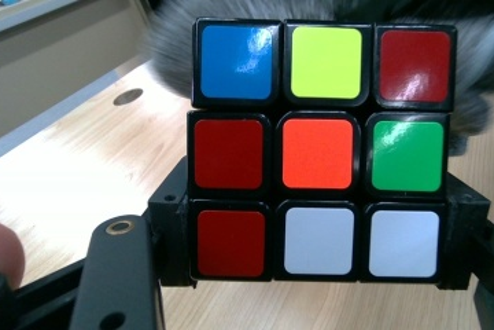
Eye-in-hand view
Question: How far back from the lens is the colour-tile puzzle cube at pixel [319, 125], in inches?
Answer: About 2.8 in.

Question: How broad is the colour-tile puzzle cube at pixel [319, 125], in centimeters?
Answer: About 6.2 cm.

